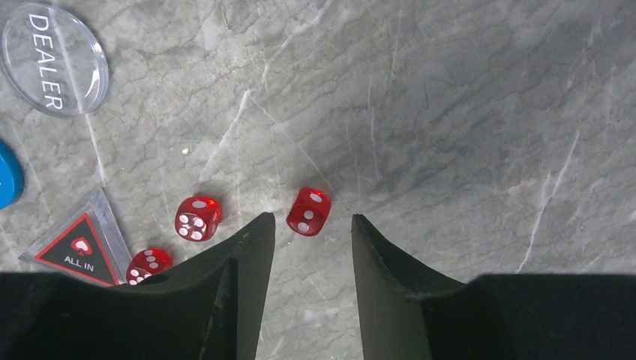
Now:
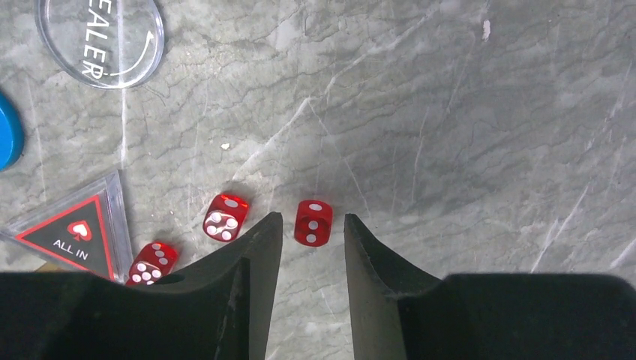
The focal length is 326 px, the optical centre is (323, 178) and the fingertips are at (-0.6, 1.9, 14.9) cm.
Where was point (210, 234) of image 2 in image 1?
[182, 235]
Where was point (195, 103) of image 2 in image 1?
[148, 115]
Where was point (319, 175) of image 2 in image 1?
[278, 165]
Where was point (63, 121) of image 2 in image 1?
[47, 152]
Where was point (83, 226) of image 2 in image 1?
[83, 241]
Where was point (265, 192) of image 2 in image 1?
[231, 189]
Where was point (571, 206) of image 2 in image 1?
[563, 157]
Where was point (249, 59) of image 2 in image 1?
[184, 64]
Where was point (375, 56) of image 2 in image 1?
[302, 35]
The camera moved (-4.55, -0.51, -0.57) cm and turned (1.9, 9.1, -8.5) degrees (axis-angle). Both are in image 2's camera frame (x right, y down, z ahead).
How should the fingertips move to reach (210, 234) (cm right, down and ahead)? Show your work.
Same point in image 1: (182, 235)
Lens distortion: small
Without the rotation = (182, 235) rotated by (-1.9, -9.1, 8.5) degrees = (106, 224)
Disparity in x = 106 - 210 = -104 px
Pixels from centre = 106 - 323 = -217 px
Depth = (focal length * move right - pixels from centre * move ahead) / disparity = (326 * (-4.55) - (-217) * (-0.57)) / (-104) = (-1483.3 - 123.69) / (-104) = -1606.99 / (-104) = 15.5 cm
Right of the camera = (x - centre x) * depth / focal length = (210 - 323) * 15.5 / 326 = -5.4 cm
Down from the camera = (y - centre y) * depth / focal length = (234 - 178) * 15.5 / 326 = 2.7 cm
Offset = (right, down, depth) - fingertips = (-5.4, 2.7, 15.5) - (-0.6, 1.9, 14.9) = (-4.8, 0.8, 0.6) cm
Between the fingers? maybe
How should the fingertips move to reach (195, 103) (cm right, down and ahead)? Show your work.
Same point in image 1: (148, 115)
Lens distortion: small
Without the rotation = (148, 115) rotated by (-1.9, -9.1, 8.5) degrees = (88, 89)
Disparity in x = 88 - 195 = -107 px
Pixels from centre = 88 - 323 = -235 px
Depth = (focal length * move right - pixels from centre * move ahead) / disparity = (326 * (-4.55) - (-235) * (-0.57)) / (-107) = (-1483.3 - 133.95) / (-107) = -1617.25 / (-107) = 15.1 cm
Right of the camera = (x - centre x) * depth / focal length = (195 - 323) * 15.1 / 326 = -5.9 cm
Down from the camera = (y - centre y) * depth / focal length = (103 - 178) * 15.1 / 326 = -3.5 cm
Offset = (right, down, depth) - fingertips = (-5.9, -3.5, 15.1) - (-0.6, 1.9, 14.9) = (-5.3, -5.4, 0.2) cm
Between the fingers? no
